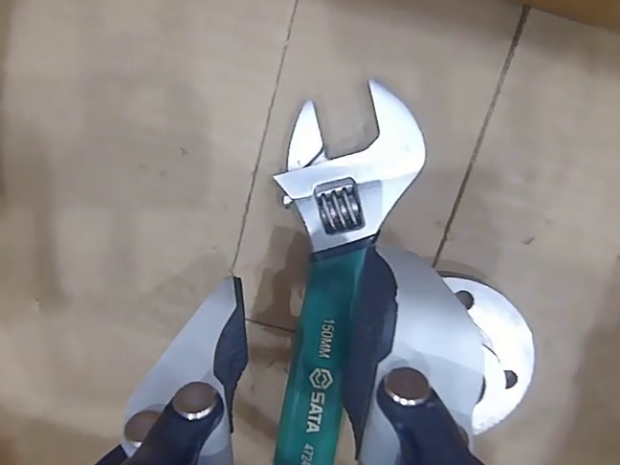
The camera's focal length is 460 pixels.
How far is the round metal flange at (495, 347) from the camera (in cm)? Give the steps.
Real span ≈ 4.3 cm
Endpoints: (482, 282), (509, 414)
Span in pixels = √((509 - 482)² + (414 - 282)²) = 135 px
Distance from the camera = focal length · real span / span in pixels = 460 · 4.3 / 135 = 14.7 cm
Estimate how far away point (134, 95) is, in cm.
13.9
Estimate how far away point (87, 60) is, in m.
0.138
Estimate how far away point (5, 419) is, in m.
0.175
